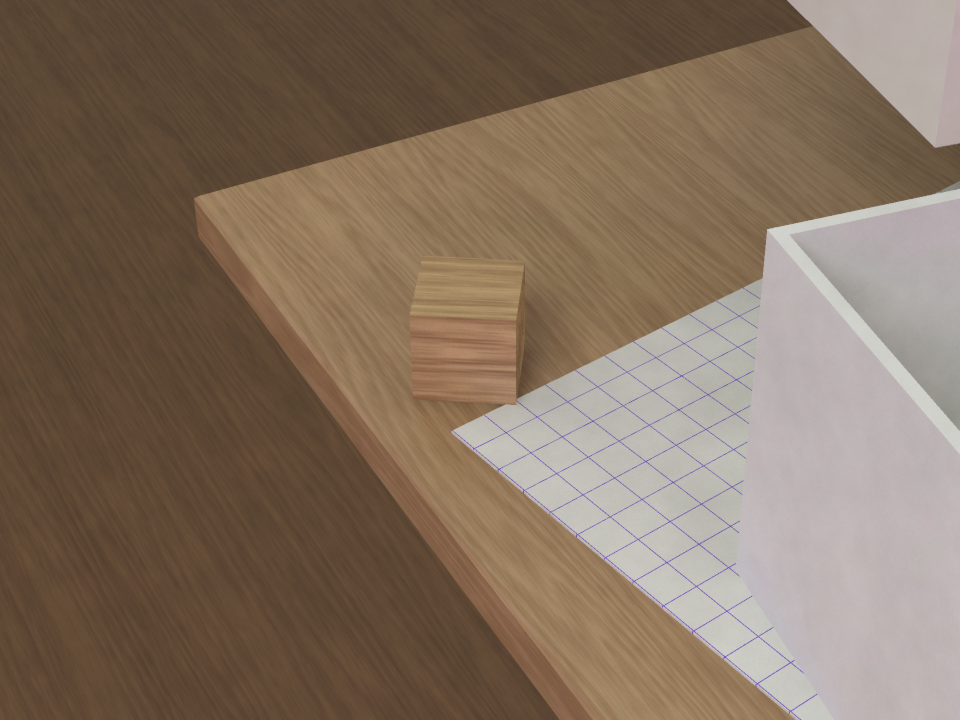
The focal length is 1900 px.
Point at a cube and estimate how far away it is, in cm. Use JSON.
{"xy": [468, 330], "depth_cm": 86.3}
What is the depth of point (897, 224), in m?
0.70
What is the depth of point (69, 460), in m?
1.90
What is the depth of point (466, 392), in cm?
88.4
